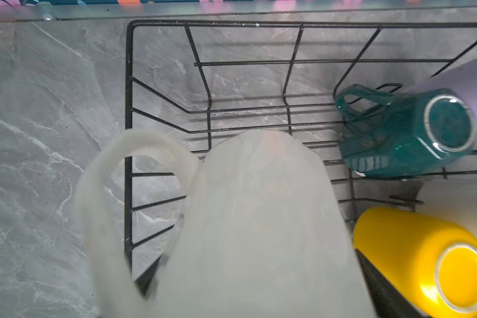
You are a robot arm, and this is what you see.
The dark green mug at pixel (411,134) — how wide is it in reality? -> 3.0 in
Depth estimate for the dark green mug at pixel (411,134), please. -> 6.7 in
